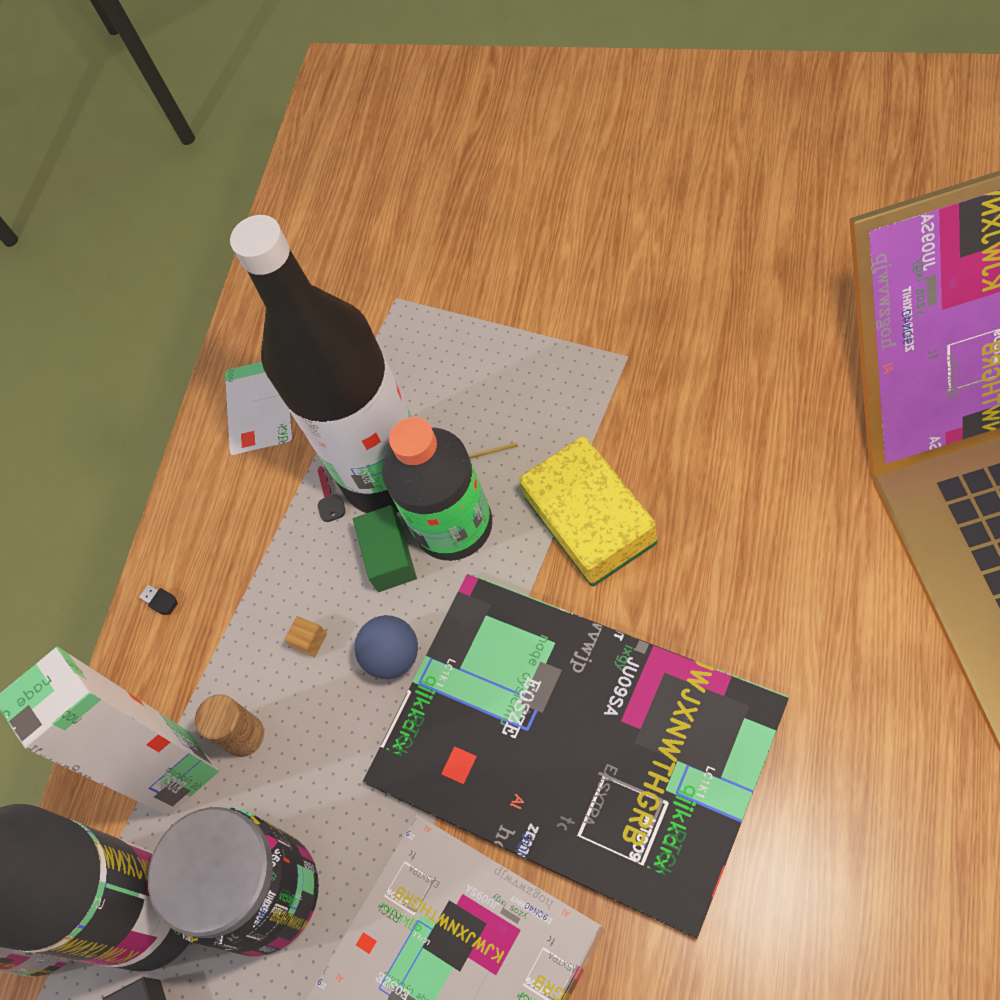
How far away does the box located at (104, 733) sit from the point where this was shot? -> ~71.8 cm.
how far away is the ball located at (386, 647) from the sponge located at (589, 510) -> ~17.8 cm.
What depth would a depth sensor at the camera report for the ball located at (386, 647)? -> ~82.9 cm.
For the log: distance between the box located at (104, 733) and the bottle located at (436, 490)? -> ~26.4 cm.
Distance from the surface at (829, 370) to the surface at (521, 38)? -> ~150.2 cm.
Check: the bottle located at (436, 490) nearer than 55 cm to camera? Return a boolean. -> False
